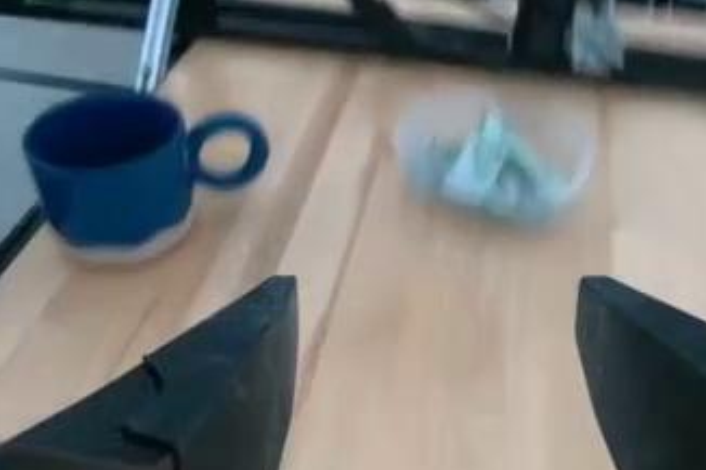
1. From the camera's view, which side of the cup at (111,146) faces away from the handle at (221,124), left or right, so a sideways reach there won't hit the handle at (221,124)?
left
2. Of the two upright gridlines in a rule-of-thirds overlay, which one, right or left, is more distant from the cup at (111,146)?
right
3. Which half of a mirrored copy of this photo contains the handle at (221,124), right or left?
right
